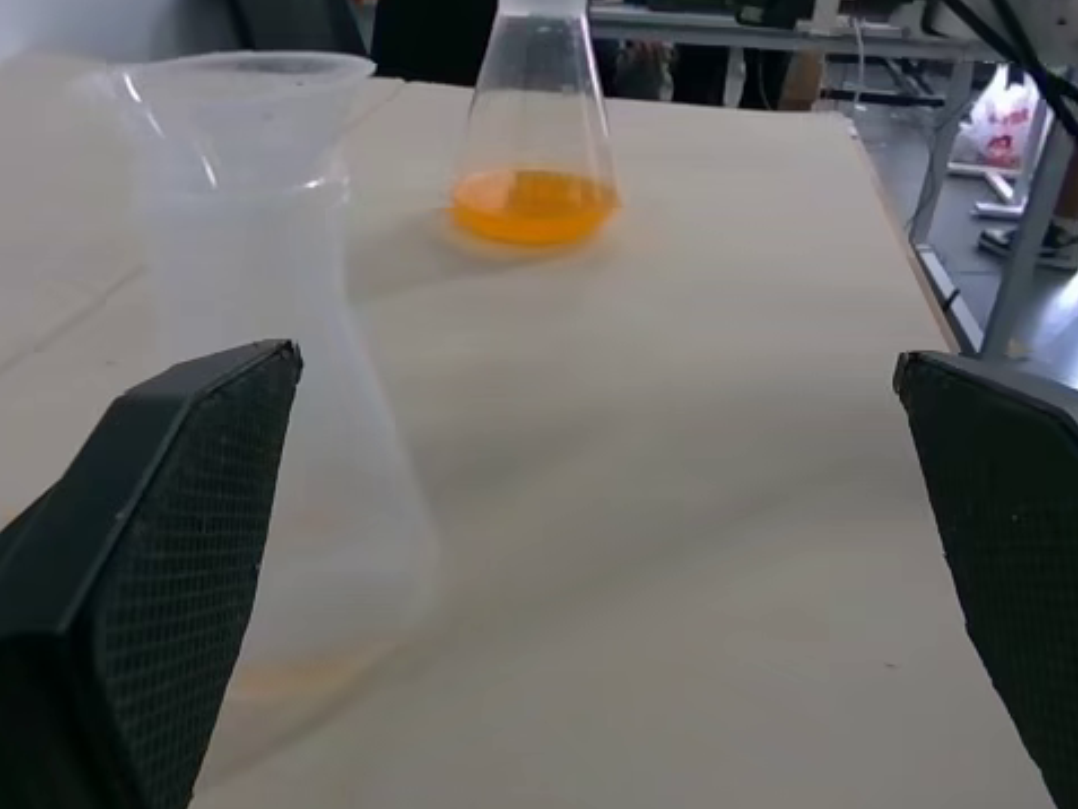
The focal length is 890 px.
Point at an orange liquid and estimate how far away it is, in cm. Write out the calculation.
Pixel: (507, 204)
Opposite edges: (453, 207), (615, 207)
Span in the image = 615 − 453 = 162 px
Physical span ≈ 8.5 cm
Distance = focal length × physical span ÷ span in the image = 890 × 8.5 ÷ 162 = 46.7 cm
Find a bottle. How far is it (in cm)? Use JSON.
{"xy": [536, 170], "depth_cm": 42.9}
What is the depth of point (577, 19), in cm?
38.1
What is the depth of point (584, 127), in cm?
42.3
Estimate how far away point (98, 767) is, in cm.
6.1
